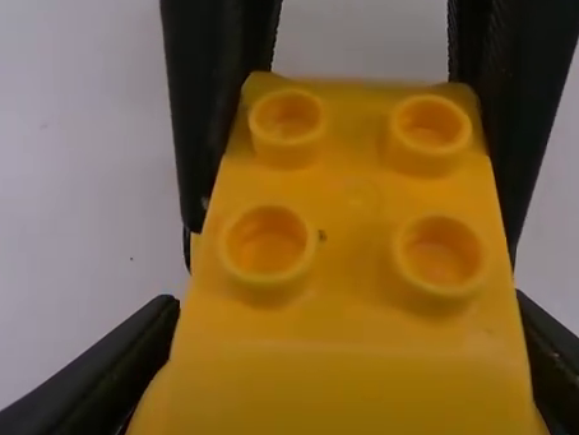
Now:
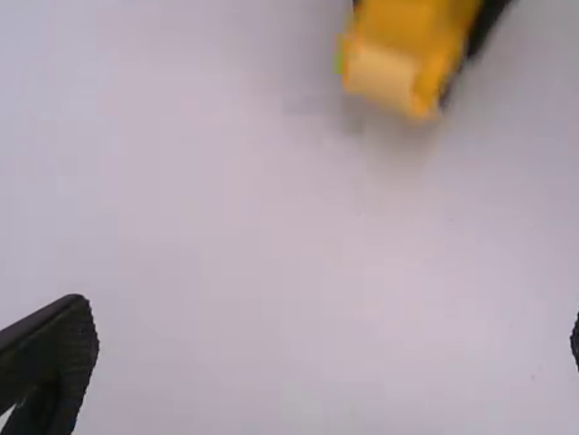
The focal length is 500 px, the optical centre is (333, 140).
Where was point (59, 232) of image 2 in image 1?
out of view
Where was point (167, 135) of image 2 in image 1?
out of view
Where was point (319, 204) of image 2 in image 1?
out of view
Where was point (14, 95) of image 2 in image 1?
out of view
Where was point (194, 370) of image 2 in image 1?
out of view
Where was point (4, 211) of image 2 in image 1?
out of view
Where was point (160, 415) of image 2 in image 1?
out of view
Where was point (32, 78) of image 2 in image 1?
out of view
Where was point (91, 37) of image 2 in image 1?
out of view
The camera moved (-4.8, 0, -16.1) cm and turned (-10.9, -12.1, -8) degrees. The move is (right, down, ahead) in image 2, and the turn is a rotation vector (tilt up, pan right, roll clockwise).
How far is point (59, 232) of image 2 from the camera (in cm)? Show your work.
Match in image 1: out of view, so can't triangulate
Estimated depth ≈ 27.0 cm
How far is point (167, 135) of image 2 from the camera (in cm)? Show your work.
Match in image 1: out of view, so can't triangulate
Estimated depth ≈ 29.6 cm
